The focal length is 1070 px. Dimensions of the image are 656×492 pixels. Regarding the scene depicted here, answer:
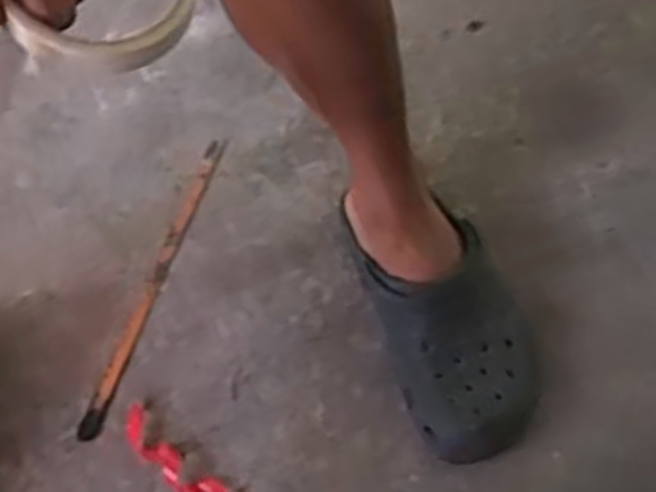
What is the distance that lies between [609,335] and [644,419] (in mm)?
87

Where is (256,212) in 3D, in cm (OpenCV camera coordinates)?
(-6.7, -3.2, 102.7)

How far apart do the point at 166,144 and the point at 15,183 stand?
147 millimetres

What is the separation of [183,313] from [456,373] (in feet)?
0.842

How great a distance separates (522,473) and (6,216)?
53.9cm

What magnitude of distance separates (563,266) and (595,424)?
15.5cm

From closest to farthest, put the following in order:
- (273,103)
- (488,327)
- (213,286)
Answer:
(488,327), (213,286), (273,103)

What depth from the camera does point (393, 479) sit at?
0.871 metres

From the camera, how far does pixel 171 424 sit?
91.6 cm

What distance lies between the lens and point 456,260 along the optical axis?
904 mm

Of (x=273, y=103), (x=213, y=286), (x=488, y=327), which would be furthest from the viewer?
(x=273, y=103)

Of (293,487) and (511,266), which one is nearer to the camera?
(293,487)

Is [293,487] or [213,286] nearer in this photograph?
[293,487]

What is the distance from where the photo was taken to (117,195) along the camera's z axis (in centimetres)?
104.2

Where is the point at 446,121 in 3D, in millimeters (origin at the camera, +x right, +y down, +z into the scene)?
(119, -125, 1068)

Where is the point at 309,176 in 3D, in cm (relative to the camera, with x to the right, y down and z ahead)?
(-1.8, -6.8, 106.1)

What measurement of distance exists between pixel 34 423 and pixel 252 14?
0.442m

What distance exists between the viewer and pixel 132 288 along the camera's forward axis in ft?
3.235

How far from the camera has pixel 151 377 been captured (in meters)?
0.936

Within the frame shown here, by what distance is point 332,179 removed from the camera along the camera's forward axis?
1046 mm

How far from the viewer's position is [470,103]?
1.082m

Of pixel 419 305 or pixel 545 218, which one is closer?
pixel 419 305

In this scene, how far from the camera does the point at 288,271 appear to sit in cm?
98.3
